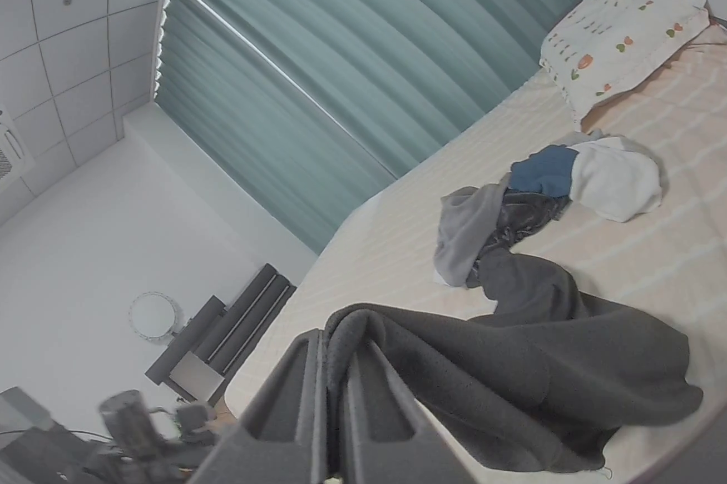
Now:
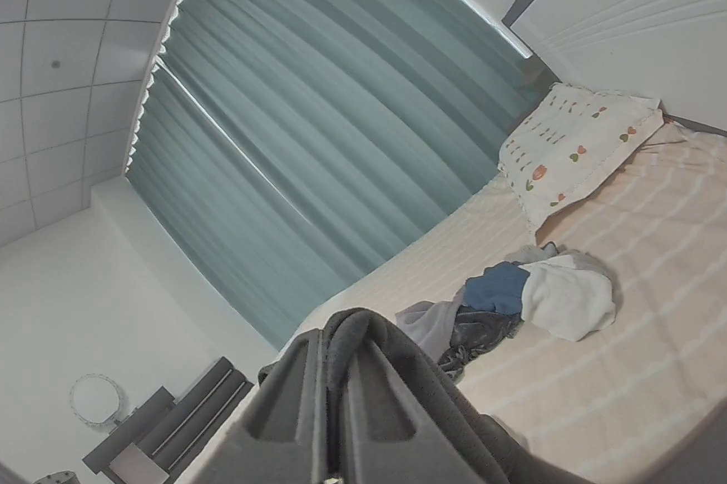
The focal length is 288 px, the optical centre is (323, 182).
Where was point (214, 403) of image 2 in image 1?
[262, 307]
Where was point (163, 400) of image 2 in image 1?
[215, 308]
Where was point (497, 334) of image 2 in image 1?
[543, 216]
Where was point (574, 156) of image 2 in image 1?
[620, 46]
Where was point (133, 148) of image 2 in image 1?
[158, 72]
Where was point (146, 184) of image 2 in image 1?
[177, 106]
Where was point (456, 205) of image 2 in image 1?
[496, 103]
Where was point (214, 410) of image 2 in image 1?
[261, 313]
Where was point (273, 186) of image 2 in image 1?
[306, 91]
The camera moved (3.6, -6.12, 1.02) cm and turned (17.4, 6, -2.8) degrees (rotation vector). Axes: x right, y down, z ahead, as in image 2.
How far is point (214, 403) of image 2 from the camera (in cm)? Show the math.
In image 1: (262, 307)
Lens distortion: too large to triangulate
Depth by eye ≈ 217.4 cm
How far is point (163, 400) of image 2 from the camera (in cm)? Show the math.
In image 1: (215, 308)
Lens distortion: too large to triangulate
Depth by eye ≈ 194.4 cm
